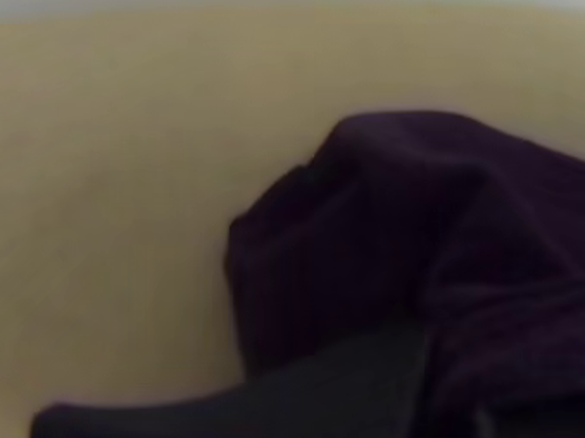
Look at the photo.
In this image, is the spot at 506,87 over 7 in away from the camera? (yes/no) yes
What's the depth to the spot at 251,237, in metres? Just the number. 0.188
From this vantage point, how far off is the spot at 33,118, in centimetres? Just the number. 26.4
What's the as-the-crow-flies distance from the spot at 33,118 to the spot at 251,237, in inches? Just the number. 5.7
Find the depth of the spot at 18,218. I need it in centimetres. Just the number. 22.1
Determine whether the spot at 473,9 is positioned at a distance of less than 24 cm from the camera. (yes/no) no
